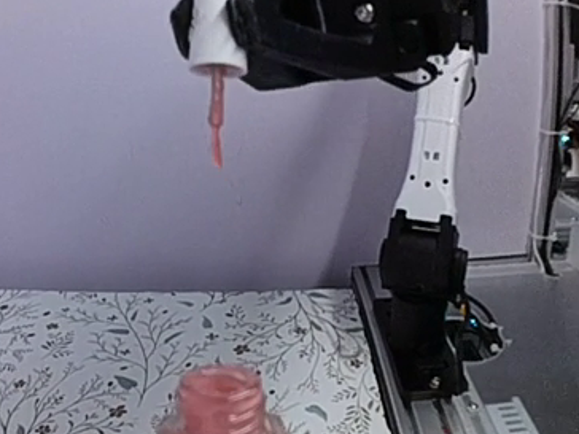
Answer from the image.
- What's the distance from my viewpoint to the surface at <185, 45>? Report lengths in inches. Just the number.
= 5.7
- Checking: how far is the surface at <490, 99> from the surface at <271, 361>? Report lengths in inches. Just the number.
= 18.2
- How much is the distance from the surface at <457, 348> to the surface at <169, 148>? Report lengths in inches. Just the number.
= 17.6
